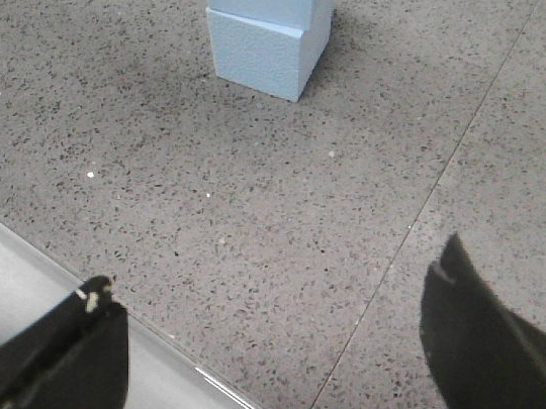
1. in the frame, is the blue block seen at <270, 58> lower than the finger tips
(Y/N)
N
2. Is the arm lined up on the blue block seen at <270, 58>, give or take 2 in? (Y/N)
Y
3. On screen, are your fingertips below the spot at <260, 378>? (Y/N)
N
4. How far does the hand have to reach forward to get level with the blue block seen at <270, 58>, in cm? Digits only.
20.7
